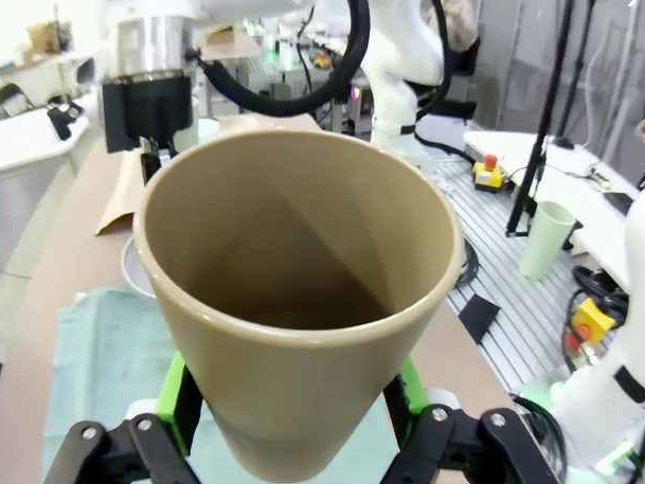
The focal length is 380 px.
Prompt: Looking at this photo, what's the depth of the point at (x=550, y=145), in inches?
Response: 48.4 in

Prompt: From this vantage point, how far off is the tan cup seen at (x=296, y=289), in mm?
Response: 153 mm

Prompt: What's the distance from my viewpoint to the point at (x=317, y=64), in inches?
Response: 87.1 in

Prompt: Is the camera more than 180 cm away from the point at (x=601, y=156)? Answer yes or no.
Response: Yes

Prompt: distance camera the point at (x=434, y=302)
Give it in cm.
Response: 7.3 cm

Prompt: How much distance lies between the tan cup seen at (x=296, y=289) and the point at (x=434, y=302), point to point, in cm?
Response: 8.6 cm

